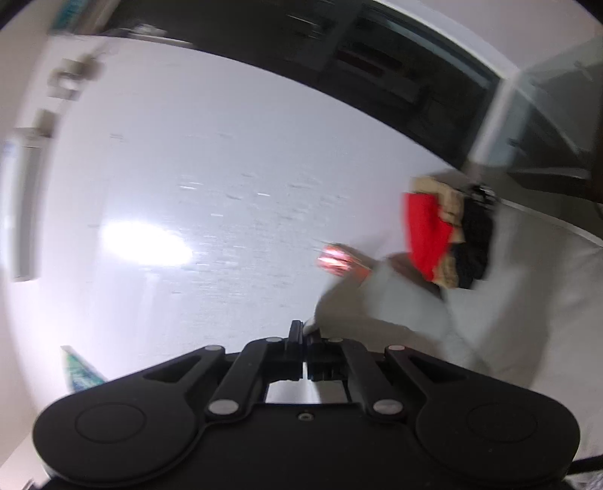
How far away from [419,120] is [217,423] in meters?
0.96

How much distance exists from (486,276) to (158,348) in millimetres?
1232

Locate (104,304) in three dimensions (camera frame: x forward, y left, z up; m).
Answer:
(1.063, 0.963, -0.209)

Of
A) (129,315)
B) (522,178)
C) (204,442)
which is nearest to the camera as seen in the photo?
(204,442)

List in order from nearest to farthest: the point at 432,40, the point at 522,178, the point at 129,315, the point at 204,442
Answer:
the point at 204,442 < the point at 522,178 < the point at 432,40 < the point at 129,315

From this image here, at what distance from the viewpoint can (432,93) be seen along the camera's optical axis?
0.78m

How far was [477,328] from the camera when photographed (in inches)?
19.87

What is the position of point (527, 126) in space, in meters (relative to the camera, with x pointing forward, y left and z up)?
(0.545, -0.621, 0.378)

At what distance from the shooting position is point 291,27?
77.5 centimetres

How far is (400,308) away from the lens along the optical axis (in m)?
0.74

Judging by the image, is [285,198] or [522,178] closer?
[522,178]

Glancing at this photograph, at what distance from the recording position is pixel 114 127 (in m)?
0.84

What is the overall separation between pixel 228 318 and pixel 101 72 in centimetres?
124.7

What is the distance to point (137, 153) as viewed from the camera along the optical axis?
858mm

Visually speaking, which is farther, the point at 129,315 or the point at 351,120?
the point at 129,315

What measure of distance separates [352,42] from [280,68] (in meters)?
0.28

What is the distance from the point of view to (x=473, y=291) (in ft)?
1.77

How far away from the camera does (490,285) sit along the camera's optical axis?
1.566ft

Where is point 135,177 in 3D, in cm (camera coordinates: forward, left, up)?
(88.4, 65.2, 31.2)

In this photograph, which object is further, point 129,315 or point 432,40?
point 129,315

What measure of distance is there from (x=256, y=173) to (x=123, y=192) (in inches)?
22.50

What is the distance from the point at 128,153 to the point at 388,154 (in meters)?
0.94

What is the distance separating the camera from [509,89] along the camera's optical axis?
2.220 feet
